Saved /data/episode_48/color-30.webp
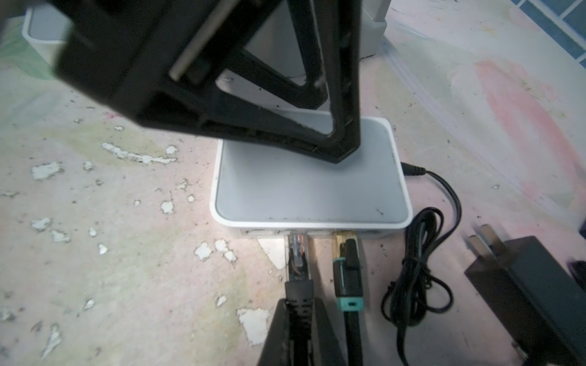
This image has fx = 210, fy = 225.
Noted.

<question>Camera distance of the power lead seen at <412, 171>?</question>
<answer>The depth is 0.144 metres.</answer>
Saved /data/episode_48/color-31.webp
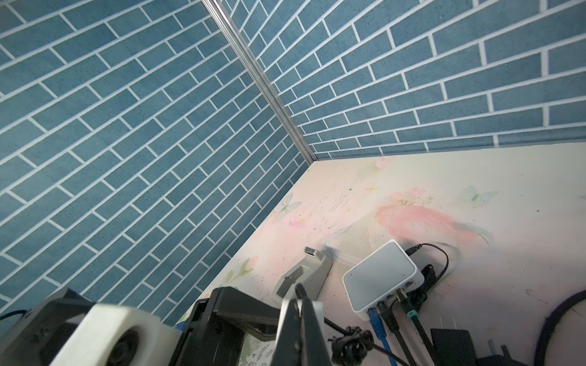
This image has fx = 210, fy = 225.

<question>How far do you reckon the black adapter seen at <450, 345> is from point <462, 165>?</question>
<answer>Straight line: 0.308 metres.</answer>
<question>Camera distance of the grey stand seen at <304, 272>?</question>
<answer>Maybe 0.375 metres.</answer>
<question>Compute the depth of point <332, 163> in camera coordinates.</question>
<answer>It's about 0.703 metres away.</answer>
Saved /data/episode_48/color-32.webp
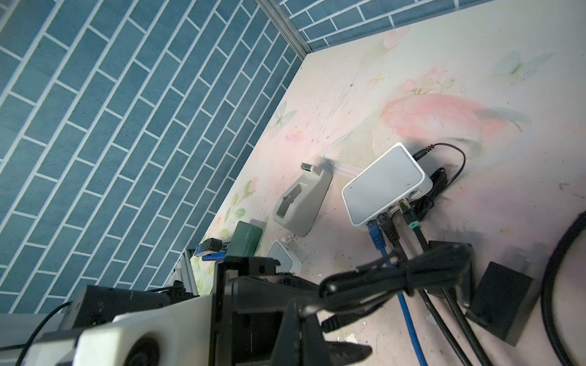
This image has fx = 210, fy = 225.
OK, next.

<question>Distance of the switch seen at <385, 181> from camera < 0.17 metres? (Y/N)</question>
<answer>N</answer>
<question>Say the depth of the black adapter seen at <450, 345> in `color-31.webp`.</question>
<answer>Its depth is about 0.210 metres.</answer>
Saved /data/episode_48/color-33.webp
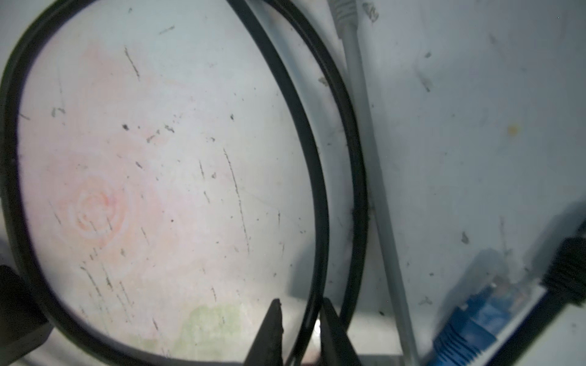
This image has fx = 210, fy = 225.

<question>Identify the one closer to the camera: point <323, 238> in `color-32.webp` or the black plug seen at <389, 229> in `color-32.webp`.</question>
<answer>The nearer one is the black plug seen at <389, 229> in `color-32.webp`.</answer>
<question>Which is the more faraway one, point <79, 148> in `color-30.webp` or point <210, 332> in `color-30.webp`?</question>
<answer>Point <79, 148> in `color-30.webp`.</answer>
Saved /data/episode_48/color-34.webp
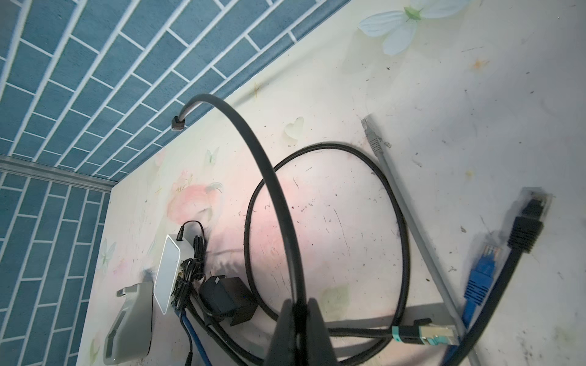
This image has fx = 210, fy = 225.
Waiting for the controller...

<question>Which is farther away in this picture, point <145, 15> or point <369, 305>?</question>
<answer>My answer is point <145, 15>.</answer>
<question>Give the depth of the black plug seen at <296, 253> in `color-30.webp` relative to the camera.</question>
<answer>It's 0.102 metres away.</answer>
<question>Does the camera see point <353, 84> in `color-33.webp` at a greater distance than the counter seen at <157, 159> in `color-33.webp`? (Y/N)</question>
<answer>N</answer>
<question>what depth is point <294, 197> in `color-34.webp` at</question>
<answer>Approximately 0.275 metres.</answer>
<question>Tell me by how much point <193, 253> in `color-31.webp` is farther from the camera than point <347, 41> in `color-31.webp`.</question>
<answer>I'd say 0.195 metres.</answer>
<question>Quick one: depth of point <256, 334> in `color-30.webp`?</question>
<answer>About 0.097 metres from the camera.</answer>
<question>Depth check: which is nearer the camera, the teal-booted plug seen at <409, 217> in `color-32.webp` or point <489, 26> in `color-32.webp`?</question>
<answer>It's the teal-booted plug seen at <409, 217> in `color-32.webp`.</answer>
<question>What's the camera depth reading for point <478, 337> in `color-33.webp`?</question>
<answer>Approximately 0.084 metres.</answer>
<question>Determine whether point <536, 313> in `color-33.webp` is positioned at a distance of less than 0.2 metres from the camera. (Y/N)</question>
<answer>Y</answer>
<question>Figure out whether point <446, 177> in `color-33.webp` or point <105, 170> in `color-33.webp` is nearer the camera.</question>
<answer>Point <446, 177> in `color-33.webp` is closer to the camera.</answer>
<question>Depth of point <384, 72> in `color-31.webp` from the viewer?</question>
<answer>Around 0.445 metres.</answer>
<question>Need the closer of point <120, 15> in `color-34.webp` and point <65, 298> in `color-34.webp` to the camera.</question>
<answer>Point <120, 15> in `color-34.webp`.</answer>
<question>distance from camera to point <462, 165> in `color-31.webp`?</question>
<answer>It's about 0.391 metres away.</answer>
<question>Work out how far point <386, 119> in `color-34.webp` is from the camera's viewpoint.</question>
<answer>Roughly 0.233 metres.</answer>
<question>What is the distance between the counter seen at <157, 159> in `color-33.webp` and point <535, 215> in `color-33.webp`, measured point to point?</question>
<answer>Around 0.180 metres.</answer>
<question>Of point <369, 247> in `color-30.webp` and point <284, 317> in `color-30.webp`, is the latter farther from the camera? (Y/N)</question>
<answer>N</answer>
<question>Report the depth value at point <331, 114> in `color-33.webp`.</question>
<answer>Point <331, 114> in `color-33.webp` sits about 0.096 metres away.</answer>
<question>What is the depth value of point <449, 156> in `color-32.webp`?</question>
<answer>It's about 0.256 metres away.</answer>
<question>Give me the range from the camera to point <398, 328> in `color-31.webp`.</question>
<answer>0.248 metres or so.</answer>
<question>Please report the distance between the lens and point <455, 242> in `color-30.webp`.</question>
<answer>It's 0.135 metres away.</answer>
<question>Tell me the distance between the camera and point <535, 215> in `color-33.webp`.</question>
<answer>Maybe 0.087 metres.</answer>
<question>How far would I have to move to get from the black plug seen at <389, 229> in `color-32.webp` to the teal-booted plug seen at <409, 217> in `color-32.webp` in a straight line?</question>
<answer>It's about 0.026 metres.</answer>
